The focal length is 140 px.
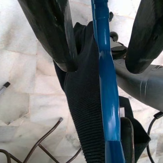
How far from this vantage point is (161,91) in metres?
0.243

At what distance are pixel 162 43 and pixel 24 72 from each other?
836 millimetres

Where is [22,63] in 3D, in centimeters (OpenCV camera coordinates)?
(-33.2, -10.2, 78.8)

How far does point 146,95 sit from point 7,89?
0.827 m

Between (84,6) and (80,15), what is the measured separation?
4.6 cm

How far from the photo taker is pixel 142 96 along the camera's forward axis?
0.930 feet

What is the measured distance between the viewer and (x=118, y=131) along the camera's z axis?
8.4cm

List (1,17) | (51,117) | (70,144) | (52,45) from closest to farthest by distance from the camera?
(52,45) < (1,17) < (51,117) < (70,144)

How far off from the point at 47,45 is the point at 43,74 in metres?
0.788

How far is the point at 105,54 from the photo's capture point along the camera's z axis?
4.17 inches

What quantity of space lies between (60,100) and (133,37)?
868mm

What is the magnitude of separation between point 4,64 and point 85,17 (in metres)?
0.513

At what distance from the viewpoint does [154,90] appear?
0.255 metres

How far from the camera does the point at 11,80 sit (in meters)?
0.829

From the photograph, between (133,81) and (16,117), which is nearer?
(133,81)

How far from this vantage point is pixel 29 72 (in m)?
0.815

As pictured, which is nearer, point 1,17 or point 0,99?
point 1,17

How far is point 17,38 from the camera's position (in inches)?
28.59

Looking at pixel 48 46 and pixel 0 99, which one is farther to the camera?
pixel 0 99

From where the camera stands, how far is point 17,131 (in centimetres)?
101.8

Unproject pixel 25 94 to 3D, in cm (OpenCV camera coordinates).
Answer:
(-35.2, 8.1, 88.1)

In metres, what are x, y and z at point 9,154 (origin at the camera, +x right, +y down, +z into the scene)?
(-0.537, 0.549, 1.042)

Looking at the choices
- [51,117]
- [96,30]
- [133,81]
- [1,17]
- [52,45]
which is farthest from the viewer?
[51,117]
